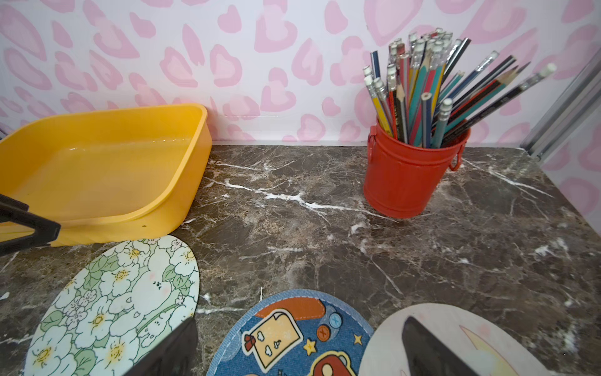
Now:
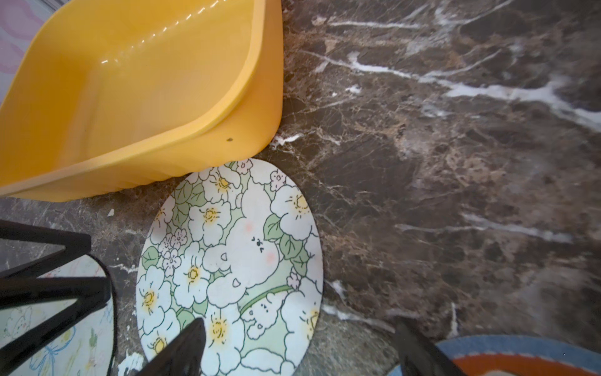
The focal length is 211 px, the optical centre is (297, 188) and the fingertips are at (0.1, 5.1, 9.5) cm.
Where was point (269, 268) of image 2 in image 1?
[163, 297]
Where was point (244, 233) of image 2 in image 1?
[148, 280]
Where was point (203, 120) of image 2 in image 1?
[128, 216]
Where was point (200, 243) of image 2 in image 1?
[109, 296]
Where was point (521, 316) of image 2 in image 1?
[285, 284]
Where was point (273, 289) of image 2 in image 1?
[164, 309]
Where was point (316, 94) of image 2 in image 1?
[206, 198]
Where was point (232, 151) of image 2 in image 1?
[146, 233]
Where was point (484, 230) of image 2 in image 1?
[275, 252]
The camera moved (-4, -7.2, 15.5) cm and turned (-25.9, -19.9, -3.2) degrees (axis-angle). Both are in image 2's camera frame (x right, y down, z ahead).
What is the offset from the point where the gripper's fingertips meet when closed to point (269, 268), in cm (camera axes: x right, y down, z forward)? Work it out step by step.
Same point in image 1: (163, 297)
Lens distortion: small
With the camera's turn undone = (163, 297) rotated by (25.9, 19.9, 3.2) degrees = (256, 182)
Disparity in y = 182 - 268 = -86 px
Pixels from centre = 182 - 188 = -6 px
Depth = (focal length × move down - pixels from centre × move ahead) / disparity = (211 × (-7.2) - (-6) × 15.5) / (-86) = (-1519.2 - (-93)) / (-86) = -1426.2 / (-86) = 16.6 cm
Right of the camera ≈ -2.2 cm
Down from the camera ≈ 5.9 cm
Offset = (right, down, depth) - fingertips = (-2.2, 5.9, 16.6) - (0.1, 5.1, 9.5) = (-2.3, 0.8, 7.1) cm
Would the fingertips close on that exact spot? no
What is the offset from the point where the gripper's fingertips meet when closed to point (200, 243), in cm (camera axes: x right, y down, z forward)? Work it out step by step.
Same point in image 1: (109, 296)
Lens distortion: small, but non-square pixels can throw off triangulation
Estimated depth ≈ 18.7 cm
Right of the camera ≈ -8.7 cm
Down from the camera ≈ 4.6 cm
Offset = (right, down, depth) - fingertips = (-8.7, 4.6, 18.7) - (0.1, 5.1, 9.5) = (-8.8, -0.5, 9.2) cm
Would the fingertips close on that exact spot? no
